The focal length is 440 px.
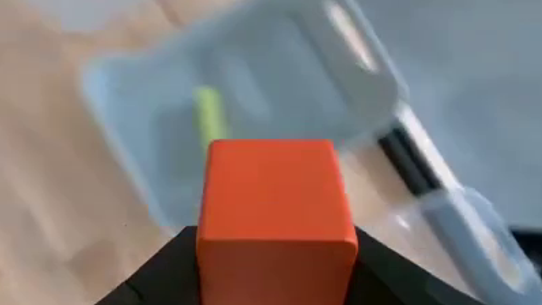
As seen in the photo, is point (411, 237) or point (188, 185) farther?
point (411, 237)

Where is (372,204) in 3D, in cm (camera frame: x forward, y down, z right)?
(39.7, 4.6, 8.7)

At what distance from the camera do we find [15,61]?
344 millimetres

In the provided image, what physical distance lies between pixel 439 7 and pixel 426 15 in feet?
0.18

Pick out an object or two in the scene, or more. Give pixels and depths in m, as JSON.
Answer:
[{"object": "red-orange cube", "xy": [271, 233], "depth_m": 0.083}]

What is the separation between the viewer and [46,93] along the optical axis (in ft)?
1.14

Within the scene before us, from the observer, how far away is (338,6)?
33.9 centimetres

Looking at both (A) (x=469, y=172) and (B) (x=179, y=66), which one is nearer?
(B) (x=179, y=66)

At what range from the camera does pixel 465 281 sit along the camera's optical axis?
40.3 cm

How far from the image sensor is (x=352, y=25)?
0.34 metres

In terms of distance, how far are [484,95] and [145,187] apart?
1.36 meters

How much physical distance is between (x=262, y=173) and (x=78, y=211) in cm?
29.0

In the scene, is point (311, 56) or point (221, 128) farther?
point (311, 56)

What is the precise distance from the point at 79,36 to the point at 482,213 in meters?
0.37

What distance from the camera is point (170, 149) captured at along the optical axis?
363 mm

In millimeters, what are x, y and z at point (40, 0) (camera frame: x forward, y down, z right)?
(357, -129, -196)

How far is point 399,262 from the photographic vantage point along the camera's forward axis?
83 mm

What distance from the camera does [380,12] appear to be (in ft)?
4.71
